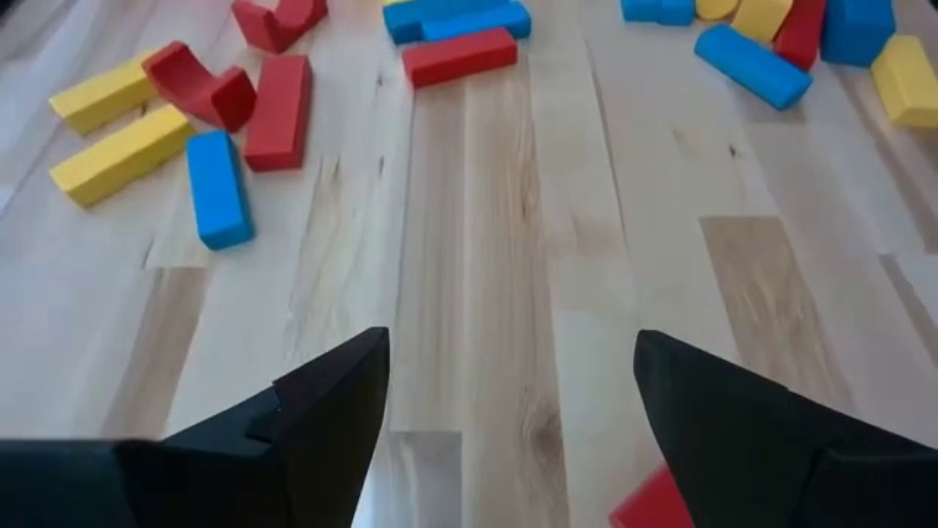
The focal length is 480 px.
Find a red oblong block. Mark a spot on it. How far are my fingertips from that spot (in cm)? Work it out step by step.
Where the fingertips would meet: pixel (517, 351), depth ≈ 11.0 cm
Red oblong block: pixel (274, 145), depth ≈ 27.5 cm
Forward = object depth - fingertip depth = 27.5 - 11.0 = 16.5 cm
Right of the fingertips ≈ -12.6 cm
Down from the fingertips ≈ -9.0 cm
Straight-line distance = √(forward² + right² + down²) = √(16.5² + (-12.6)² + (-9.0)²) = 22.6 cm
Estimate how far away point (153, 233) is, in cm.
26.0
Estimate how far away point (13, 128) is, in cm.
30.1
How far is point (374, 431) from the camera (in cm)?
9.3
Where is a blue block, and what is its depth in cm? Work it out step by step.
Pixel: (748, 63)
Edges: (700, 34), (800, 96)
Size in the image = √((800 - 700)² + (96 - 34)²) = 118 px
Real size ≈ 7.9 cm
Distance = focal length · real size / size in the image = 480 · 7.9 / 118 = 32.1 cm
